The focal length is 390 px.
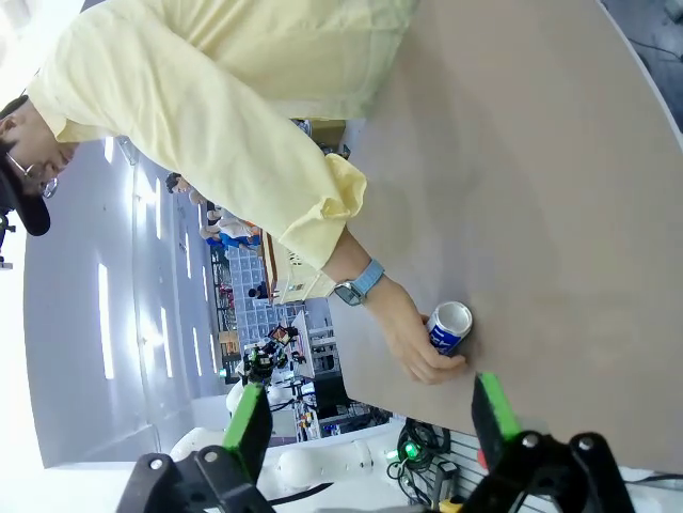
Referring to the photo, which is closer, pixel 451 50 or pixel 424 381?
pixel 451 50

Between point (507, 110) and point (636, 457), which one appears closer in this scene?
point (636, 457)

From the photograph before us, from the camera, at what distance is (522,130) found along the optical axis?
13.44 inches

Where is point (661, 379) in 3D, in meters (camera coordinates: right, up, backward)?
(0.246, -0.088, -0.208)

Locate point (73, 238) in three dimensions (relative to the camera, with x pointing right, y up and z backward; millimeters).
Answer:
(-2315, 219, -2805)

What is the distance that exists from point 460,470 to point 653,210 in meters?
0.768

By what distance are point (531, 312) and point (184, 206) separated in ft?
19.504

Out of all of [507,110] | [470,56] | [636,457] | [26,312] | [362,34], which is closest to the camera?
[636,457]

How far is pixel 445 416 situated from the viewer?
575mm

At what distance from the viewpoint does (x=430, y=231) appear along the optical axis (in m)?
0.569

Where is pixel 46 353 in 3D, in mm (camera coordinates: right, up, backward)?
(-2092, -639, -2148)

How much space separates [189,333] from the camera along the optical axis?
17.809 ft

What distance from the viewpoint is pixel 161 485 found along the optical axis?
0.083 metres

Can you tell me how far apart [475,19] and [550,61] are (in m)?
0.139

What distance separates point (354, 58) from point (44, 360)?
9.108ft

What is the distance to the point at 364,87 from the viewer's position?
2.220 ft

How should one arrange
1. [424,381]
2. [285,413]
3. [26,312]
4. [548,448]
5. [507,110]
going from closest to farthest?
[548,448] < [507,110] < [424,381] < [26,312] < [285,413]

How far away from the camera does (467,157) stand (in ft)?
1.460

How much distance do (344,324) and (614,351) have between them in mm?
970

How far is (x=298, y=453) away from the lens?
97.0cm

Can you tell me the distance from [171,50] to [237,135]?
6.72 inches

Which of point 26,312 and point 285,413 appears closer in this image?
point 26,312

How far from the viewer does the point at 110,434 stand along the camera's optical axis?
2.952m
